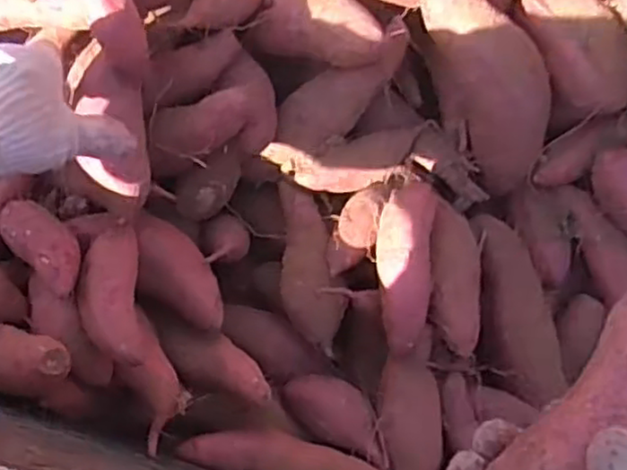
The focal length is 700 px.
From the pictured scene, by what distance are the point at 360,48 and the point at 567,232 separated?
23.0 cm

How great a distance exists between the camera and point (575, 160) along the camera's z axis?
57.9 centimetres

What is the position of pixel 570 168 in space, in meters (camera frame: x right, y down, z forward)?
(0.200, -0.052, 0.582)

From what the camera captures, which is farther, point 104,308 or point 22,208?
point 22,208

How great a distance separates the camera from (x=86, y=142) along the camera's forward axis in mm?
398

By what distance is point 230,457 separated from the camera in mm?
500

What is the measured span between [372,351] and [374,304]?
0.051m

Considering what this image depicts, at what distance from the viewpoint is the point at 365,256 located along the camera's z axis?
536mm

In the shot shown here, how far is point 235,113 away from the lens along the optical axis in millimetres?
507

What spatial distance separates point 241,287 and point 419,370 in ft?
0.532

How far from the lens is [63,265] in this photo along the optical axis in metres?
0.444

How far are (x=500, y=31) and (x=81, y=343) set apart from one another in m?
0.368

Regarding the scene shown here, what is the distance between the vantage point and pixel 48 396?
17.90 inches

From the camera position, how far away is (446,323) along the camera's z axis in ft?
1.704

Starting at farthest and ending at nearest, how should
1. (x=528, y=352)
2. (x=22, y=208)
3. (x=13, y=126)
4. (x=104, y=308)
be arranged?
(x=528, y=352) → (x=22, y=208) → (x=104, y=308) → (x=13, y=126)

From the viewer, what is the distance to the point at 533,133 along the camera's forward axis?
22.24 inches

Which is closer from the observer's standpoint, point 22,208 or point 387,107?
point 22,208

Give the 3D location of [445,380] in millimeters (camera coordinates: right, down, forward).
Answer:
(98, 111, 541)

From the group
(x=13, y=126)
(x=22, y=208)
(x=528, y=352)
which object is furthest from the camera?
(x=528, y=352)

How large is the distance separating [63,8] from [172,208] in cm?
17.5

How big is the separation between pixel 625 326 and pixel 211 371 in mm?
271

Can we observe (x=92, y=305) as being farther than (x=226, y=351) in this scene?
No

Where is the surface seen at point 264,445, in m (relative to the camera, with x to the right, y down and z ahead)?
(-0.037, 0.154, 0.505)
